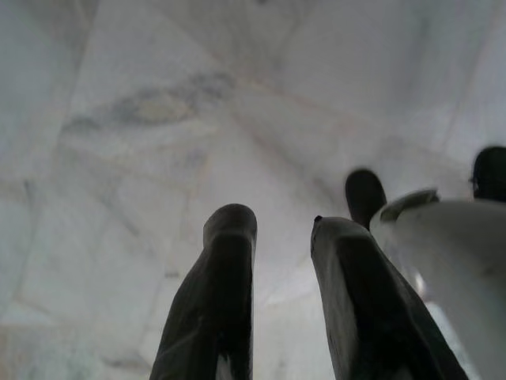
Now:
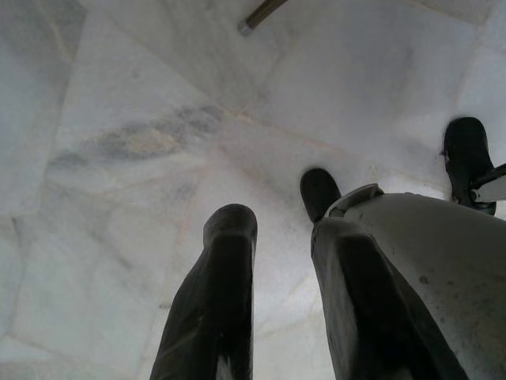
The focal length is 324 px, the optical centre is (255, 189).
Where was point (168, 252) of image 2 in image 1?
[175, 220]
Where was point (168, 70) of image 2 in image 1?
[184, 37]
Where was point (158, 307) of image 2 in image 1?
[164, 276]
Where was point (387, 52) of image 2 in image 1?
[402, 22]
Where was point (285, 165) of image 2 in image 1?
[297, 134]
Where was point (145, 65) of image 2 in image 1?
[161, 31]
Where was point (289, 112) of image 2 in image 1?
[302, 81]
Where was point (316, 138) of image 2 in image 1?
[328, 108]
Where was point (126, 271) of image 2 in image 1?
[133, 237]
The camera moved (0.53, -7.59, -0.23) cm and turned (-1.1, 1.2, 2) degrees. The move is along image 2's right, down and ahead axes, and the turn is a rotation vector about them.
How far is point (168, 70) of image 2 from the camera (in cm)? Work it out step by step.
Same point in image 1: (184, 37)
Lens distortion: small
With the camera's turn undone = (184, 37) rotated by (1.1, -1.2, -2) degrees = (171, 31)
Parallax in y = 31 - 70 = -39 px
Pixels from centre = 31 - 189 = -158 px
Depth = (focal length * move down - pixels from centre * move ahead) / parallax = (324 * (-7.59) - (-158) * (-0.23)) / (-39) = (-2459.16 - 36.34) / (-39) = -2495.5 / (-39) = 64.0 cm
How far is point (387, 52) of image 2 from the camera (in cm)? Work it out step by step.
Same point in image 1: (402, 22)
Lens distortion: small
With the camera's turn undone = (402, 22) rotated by (1.1, -1.2, -2) degrees = (389, 11)
Parallax in y = 11 - 52 = -41 px
Pixels from centre = 11 - 189 = -178 px
Depth = (focal length * move down - pixels from centre * move ahead) / parallax = (324 * (-7.59) - (-178) * (-0.23)) / (-41) = (-2459.16 - 40.94) / (-41) = -2500.1 / (-41) = 61.0 cm
